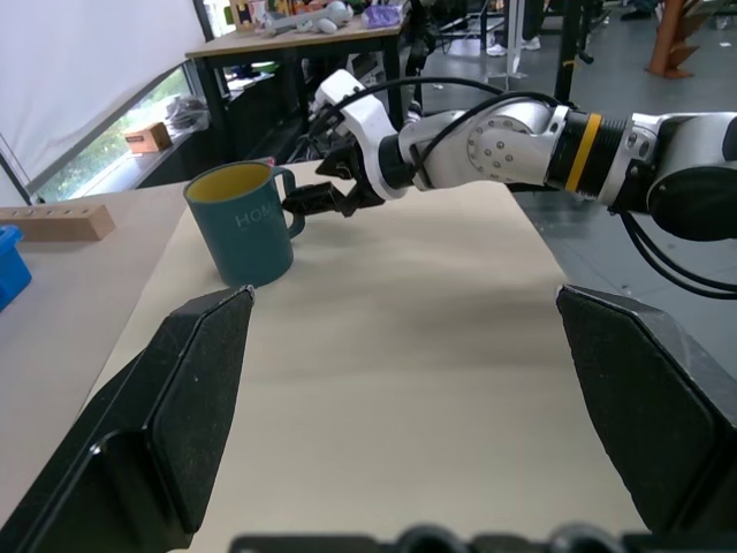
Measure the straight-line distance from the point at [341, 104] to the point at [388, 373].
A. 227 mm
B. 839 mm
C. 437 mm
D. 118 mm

A.

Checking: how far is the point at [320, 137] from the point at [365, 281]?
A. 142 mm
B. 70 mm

A.

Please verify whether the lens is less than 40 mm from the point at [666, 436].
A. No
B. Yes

A.

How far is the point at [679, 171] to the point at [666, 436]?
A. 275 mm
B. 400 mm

A.

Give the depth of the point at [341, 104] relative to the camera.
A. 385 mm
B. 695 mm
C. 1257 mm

A.

